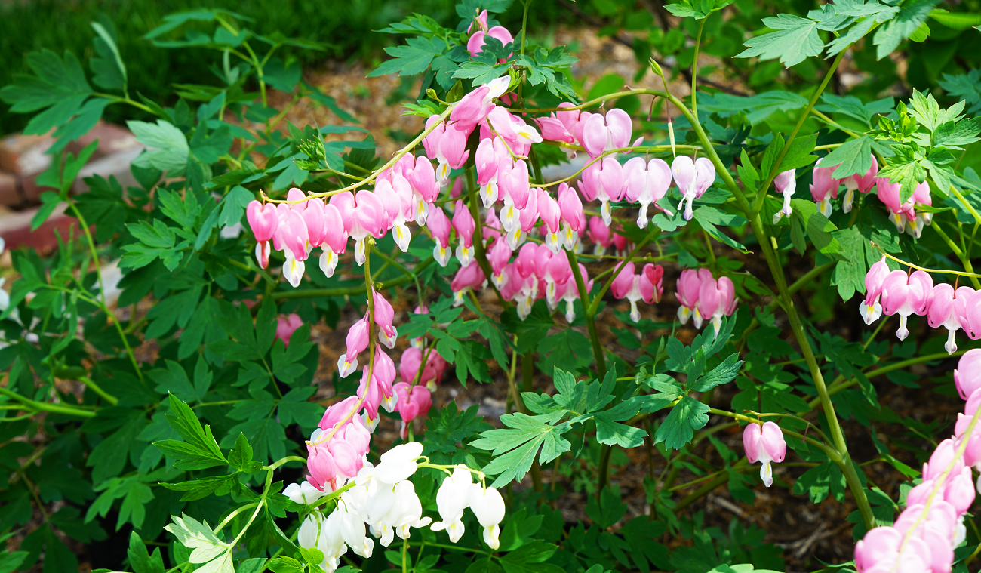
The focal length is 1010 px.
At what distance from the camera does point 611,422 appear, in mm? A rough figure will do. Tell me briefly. Measured from the camera, point 611,422 is 507 mm away.
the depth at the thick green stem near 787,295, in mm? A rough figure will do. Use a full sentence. The thick green stem near 787,295 is at a depth of 577 mm.
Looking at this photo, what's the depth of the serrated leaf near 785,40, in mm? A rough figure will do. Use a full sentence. The distance from the camera to the serrated leaf near 785,40 is 507 mm.
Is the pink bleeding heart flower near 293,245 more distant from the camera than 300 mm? yes
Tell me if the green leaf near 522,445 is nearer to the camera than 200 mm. no
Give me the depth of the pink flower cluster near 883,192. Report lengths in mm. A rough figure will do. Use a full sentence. The distance from the camera to the pink flower cluster near 883,192 comes out to 560 mm.
